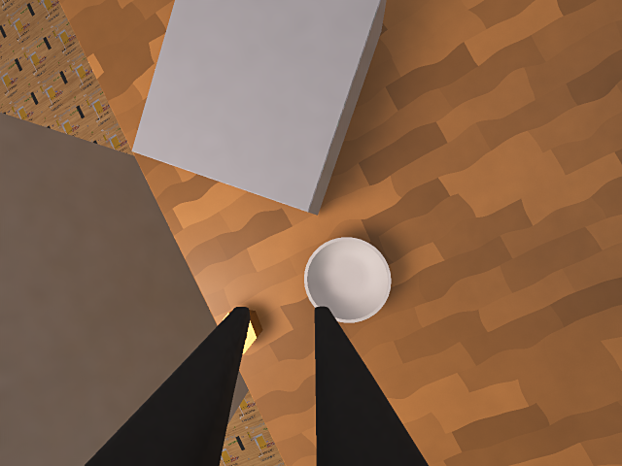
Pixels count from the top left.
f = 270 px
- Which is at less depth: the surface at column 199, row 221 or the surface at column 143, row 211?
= surface at column 199, row 221
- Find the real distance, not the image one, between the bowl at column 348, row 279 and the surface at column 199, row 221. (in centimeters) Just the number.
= 17.4
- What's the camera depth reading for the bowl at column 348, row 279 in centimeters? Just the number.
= 27.0
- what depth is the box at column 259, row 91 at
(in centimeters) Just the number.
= 21.5
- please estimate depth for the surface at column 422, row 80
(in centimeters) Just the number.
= 25.9
